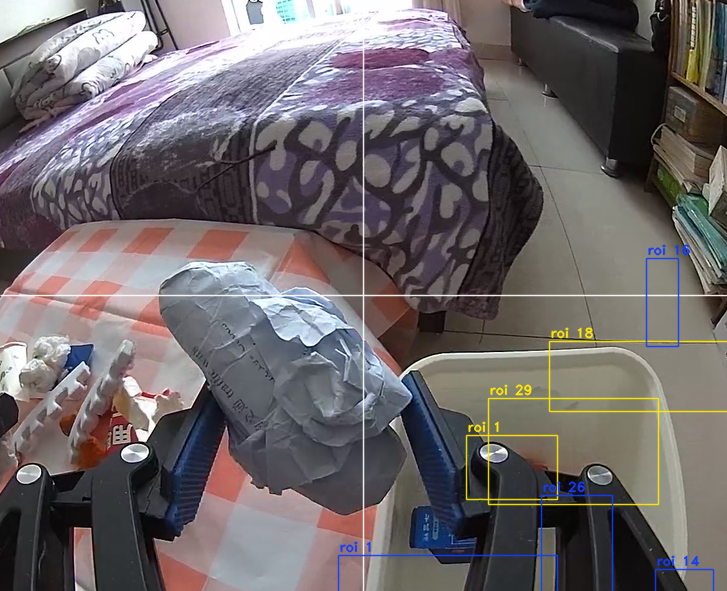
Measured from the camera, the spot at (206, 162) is 44 cm away.
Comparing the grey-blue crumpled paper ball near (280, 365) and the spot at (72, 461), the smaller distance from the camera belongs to the grey-blue crumpled paper ball near (280, 365).
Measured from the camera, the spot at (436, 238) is 38 cm away.
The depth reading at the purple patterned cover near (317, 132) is 40 cm.
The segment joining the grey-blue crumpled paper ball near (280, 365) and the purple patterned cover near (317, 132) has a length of 37 cm.
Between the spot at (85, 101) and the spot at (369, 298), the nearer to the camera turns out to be the spot at (369, 298).
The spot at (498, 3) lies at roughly 162 cm from the camera.
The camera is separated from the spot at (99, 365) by 30 cm.
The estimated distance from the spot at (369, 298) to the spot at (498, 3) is 220 cm.
